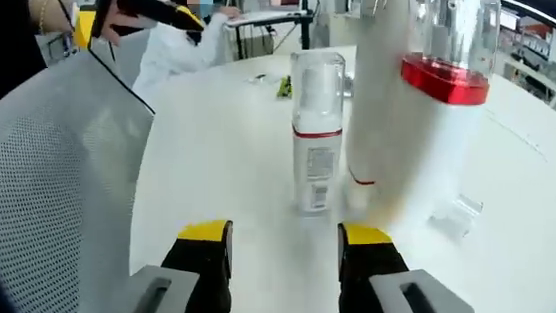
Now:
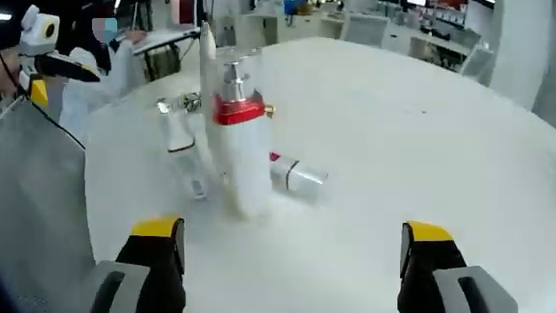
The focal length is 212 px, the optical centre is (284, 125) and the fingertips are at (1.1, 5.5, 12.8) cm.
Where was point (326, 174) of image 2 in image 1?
[480, 206]
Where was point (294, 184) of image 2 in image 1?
[443, 212]
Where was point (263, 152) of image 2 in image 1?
[457, 161]
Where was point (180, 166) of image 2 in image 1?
[306, 162]
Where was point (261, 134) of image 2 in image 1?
[475, 131]
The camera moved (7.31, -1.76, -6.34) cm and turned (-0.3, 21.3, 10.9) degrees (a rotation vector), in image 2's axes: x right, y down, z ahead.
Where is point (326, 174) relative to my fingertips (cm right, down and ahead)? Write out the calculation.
Same point in image 1: (480, 206)
Lens distortion: too large to triangulate
Estimated depth: about 23.2 cm
Right of the camera: about 4.8 cm
Down from the camera: about 5.5 cm
Offset = (right, down, depth) - fingertips = (4.8, 5.5, 23.2) - (1.1, 5.5, 12.8) = (3.7, 0.0, 10.4) cm
Between the fingers? no
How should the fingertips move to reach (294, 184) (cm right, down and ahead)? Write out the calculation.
Same point in image 1: (443, 212)
Lens distortion: too large to triangulate
Estimated depth: about 23.3 cm
Right of the camera = (x - centre x) * depth / focal length = (294 - 284) * 23.3 / 212 = 1.1 cm
Down from the camera = (y - centre y) * depth / focal length = (184 - 125) * 23.3 / 212 = 6.5 cm
Offset = (right, down, depth) - fingertips = (1.1, 6.5, 23.3) - (1.1, 5.5, 12.8) = (0.0, 1.0, 10.5) cm
Between the fingers? no
